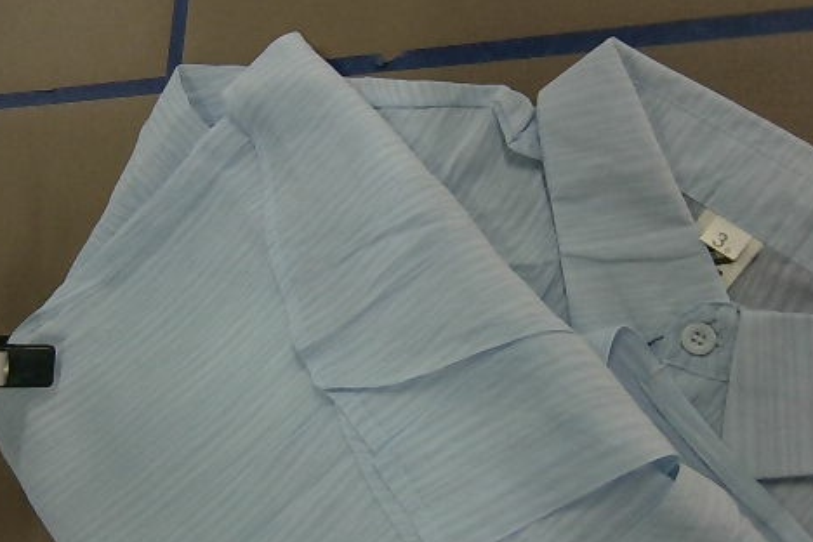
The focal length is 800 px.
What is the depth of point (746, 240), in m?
0.310
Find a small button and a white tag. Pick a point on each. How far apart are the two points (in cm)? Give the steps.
Small button: pixel (697, 337), depth ~ 31.2 cm
White tag: pixel (732, 245), depth ~ 31.2 cm
Offset in the image plane ~ 3.8 cm
Depth offset = 31.2 - 31.2 = 0.0 cm
Total distance = sqrt(offset in the image plane**2 + depth offset**2) = sqrt(3.8**2 + 0.0**2) = 3.8 cm
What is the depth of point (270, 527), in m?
0.368
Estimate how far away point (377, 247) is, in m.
0.366
